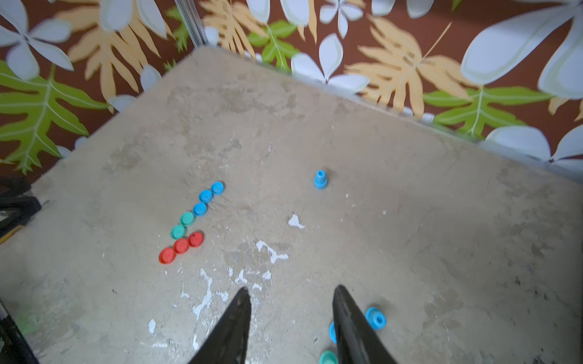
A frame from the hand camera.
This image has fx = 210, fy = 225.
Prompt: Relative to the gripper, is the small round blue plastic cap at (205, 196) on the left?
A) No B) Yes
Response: B

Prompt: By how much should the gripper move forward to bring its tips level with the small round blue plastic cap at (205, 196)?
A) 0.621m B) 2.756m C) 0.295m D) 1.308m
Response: C

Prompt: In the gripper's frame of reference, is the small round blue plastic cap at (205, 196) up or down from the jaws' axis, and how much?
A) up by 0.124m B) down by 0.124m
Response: B

